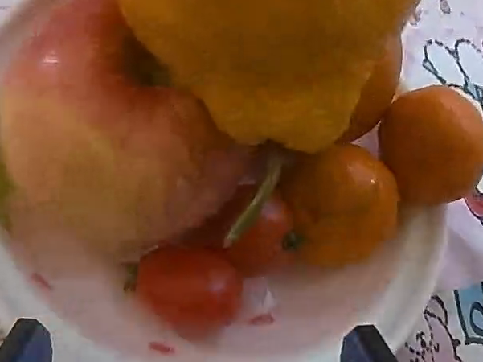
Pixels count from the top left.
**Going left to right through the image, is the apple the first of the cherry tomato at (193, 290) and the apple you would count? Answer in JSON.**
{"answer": "yes"}

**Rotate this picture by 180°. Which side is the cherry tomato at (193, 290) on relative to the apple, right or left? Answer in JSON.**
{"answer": "left"}

